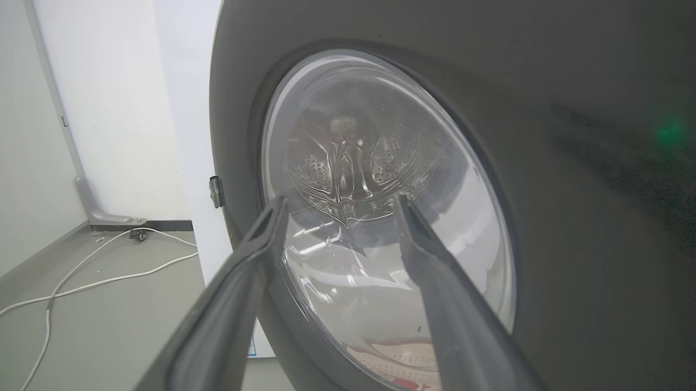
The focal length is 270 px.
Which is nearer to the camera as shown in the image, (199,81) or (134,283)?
(199,81)

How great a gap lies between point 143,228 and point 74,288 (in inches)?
12.28

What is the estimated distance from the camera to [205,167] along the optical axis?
408 mm

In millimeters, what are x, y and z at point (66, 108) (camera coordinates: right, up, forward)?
(-978, 283, 886)

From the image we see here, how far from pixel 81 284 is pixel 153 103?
0.63 m

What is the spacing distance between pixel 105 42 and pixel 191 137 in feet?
2.60

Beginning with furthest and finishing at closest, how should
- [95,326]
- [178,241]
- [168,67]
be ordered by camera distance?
[178,241]
[95,326]
[168,67]

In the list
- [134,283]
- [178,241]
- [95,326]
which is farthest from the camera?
[178,241]

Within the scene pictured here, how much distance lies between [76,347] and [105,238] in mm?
553

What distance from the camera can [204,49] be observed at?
0.35 meters

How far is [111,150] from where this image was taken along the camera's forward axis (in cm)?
95.8

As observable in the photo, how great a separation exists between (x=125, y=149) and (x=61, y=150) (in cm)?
21.4

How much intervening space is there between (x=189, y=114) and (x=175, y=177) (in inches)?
30.37

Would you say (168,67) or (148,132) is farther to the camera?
(148,132)

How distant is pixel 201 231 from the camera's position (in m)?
0.46

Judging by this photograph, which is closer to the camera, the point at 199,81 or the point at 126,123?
the point at 199,81

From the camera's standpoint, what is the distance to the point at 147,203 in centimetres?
105.9

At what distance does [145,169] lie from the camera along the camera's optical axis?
3.278 ft

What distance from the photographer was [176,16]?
0.33 m

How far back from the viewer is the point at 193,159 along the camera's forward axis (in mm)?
404

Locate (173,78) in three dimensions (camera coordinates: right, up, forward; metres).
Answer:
(-0.236, 0.151, 0.358)

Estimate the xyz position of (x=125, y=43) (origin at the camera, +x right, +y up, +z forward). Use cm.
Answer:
(-70.6, 46.8, 82.1)

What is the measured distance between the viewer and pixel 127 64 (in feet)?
2.78
